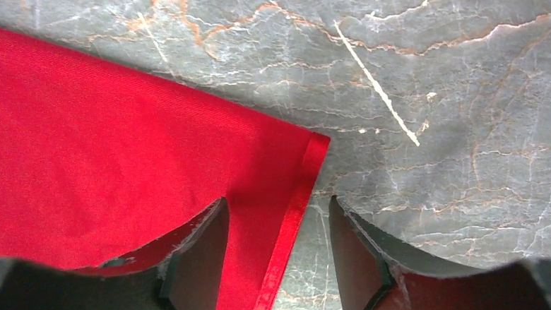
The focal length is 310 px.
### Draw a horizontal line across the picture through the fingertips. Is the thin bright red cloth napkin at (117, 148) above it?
Yes.

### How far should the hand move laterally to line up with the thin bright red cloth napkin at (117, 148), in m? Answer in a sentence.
My estimate is 0.082 m left.

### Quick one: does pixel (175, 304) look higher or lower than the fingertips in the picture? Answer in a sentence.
In the picture, pixel (175, 304) appears lower than the fingertips.

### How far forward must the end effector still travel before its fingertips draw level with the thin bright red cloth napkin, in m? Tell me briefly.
Around 0.024 m forward.

